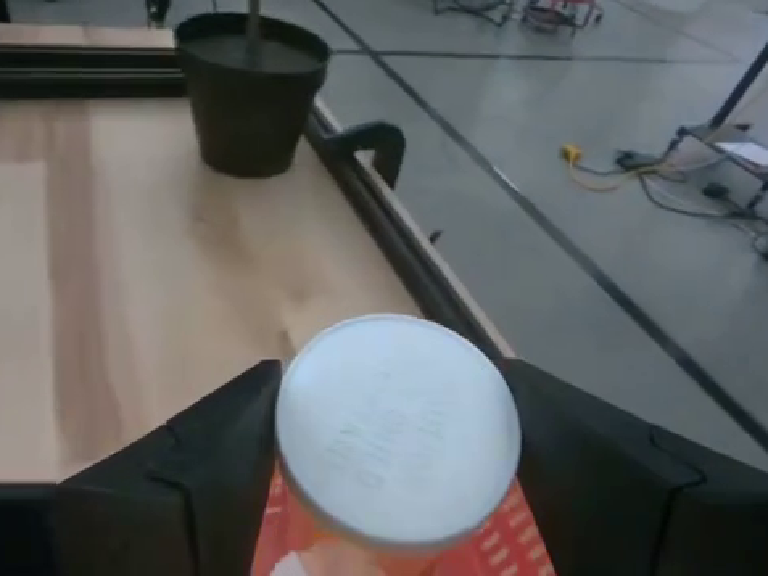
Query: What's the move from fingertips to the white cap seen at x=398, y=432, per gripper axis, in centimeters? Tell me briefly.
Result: Estimate: 0.0 centimeters to the right, 0.5 centimeters down and 1.1 centimeters back.
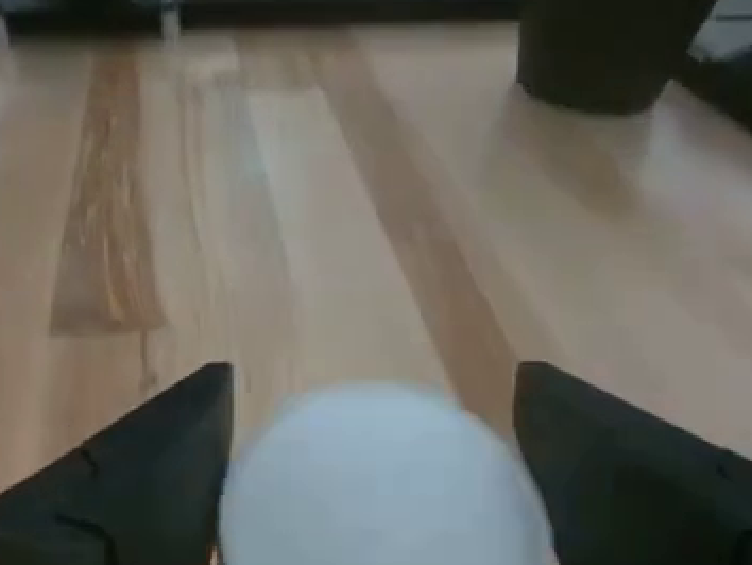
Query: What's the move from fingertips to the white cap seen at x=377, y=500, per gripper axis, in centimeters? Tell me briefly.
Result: Estimate: 0.2 centimeters to the left, 0.1 centimeters down and 2.5 centimeters back.
